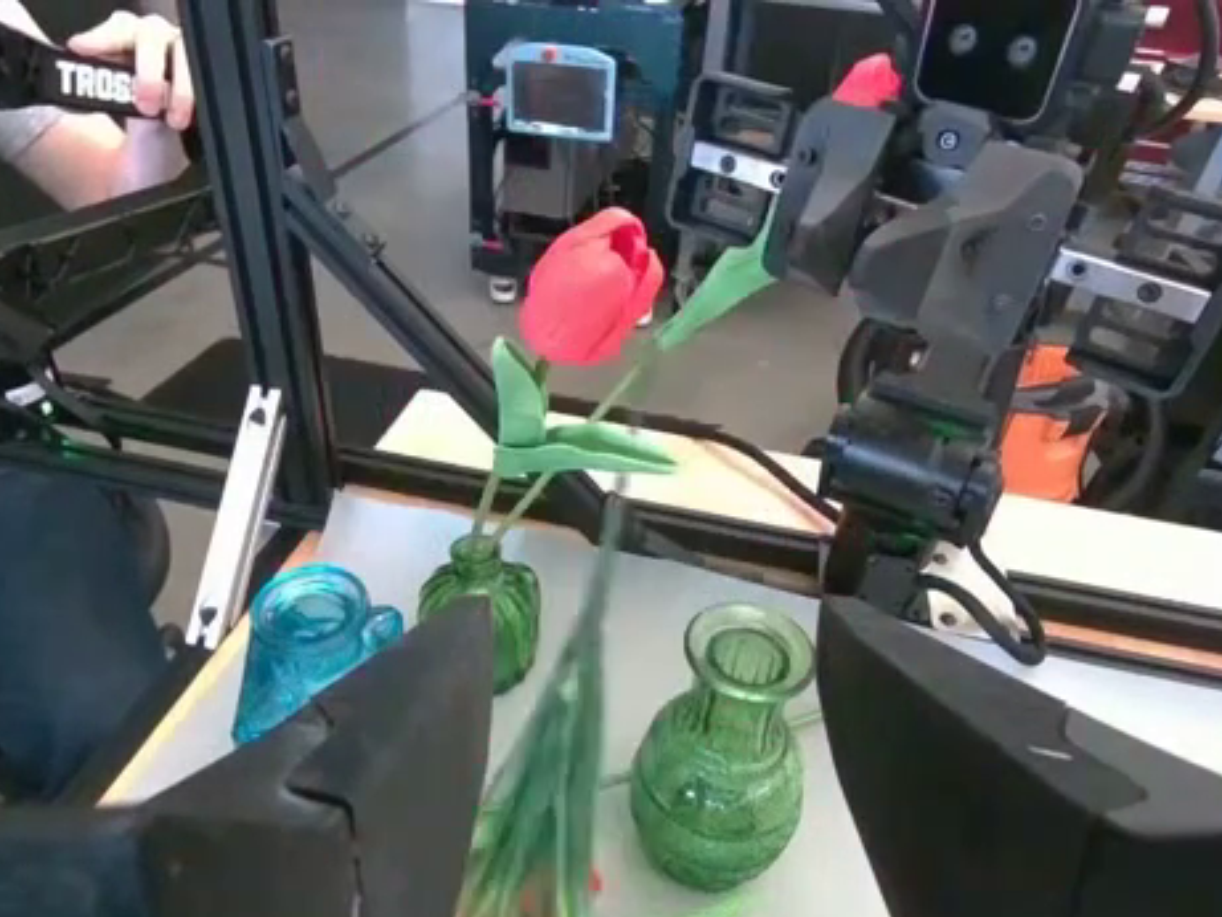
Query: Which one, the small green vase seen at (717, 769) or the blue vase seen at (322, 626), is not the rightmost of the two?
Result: the blue vase
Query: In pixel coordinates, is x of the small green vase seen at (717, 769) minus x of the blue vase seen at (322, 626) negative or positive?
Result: positive
